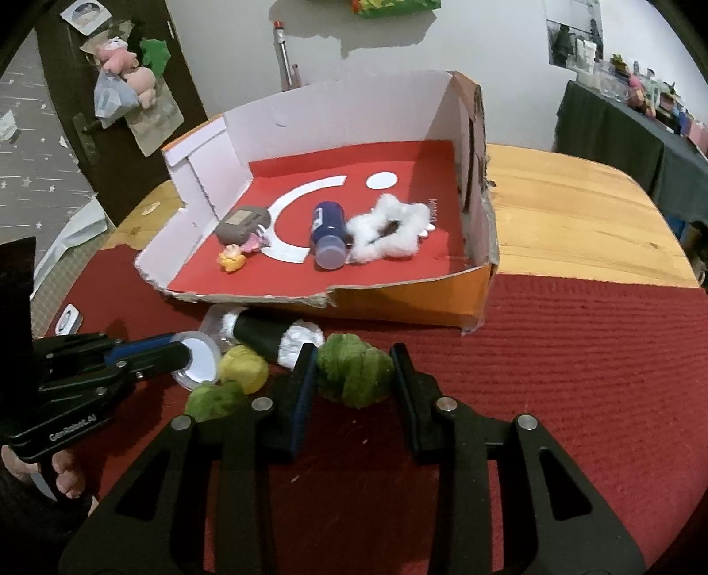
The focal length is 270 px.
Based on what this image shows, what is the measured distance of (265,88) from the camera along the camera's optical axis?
41.45 inches

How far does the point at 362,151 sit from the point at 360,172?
0.026 metres

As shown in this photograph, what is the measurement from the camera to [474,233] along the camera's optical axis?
167mm

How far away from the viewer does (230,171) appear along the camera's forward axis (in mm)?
304

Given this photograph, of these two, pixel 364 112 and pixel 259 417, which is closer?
pixel 259 417

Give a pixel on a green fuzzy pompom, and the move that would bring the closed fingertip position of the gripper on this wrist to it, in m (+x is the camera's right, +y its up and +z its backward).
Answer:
(354,374), offset (0.000, 0.001, 0.027)

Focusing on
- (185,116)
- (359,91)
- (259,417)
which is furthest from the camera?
(185,116)

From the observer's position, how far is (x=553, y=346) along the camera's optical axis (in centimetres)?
12.6

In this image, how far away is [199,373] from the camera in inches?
5.96

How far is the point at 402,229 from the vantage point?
183 mm

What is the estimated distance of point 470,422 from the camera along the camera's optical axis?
2.65 inches

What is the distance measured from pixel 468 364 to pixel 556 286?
89mm

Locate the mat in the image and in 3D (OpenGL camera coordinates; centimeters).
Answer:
(575,354), at (13.3, -4.3, -11.8)

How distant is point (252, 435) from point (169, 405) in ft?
0.470

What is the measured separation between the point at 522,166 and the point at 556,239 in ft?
0.451

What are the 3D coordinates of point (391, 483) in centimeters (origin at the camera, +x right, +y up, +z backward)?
(1.9, -9.6, -10.3)

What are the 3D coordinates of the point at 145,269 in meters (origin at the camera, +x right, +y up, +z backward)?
(-0.192, 0.012, -0.200)

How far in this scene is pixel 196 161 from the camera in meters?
0.247

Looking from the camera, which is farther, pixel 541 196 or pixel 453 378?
pixel 541 196
